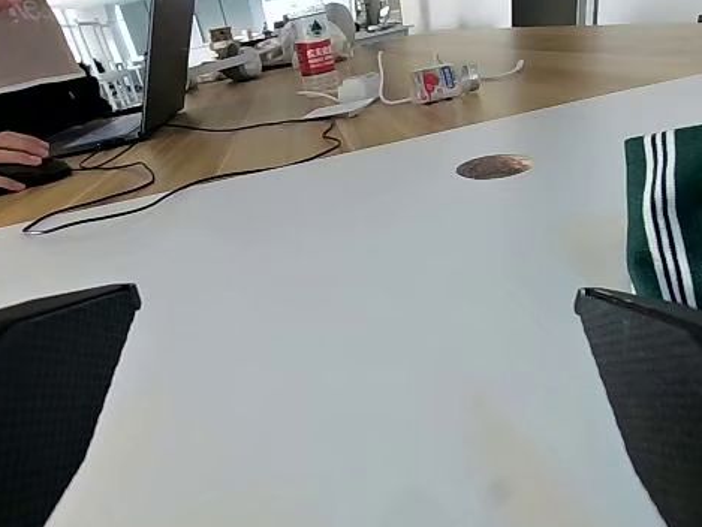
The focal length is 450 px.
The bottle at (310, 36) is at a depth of 75.2 centimetres.
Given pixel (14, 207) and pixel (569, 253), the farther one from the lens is pixel (14, 207).
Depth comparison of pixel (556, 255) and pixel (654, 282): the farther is pixel (556, 255).
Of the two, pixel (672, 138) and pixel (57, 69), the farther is pixel (57, 69).
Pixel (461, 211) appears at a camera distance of 25.8 centimetres.
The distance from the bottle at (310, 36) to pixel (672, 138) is 70.8 centimetres.
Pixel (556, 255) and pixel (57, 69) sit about 119.9 centimetres from each other.
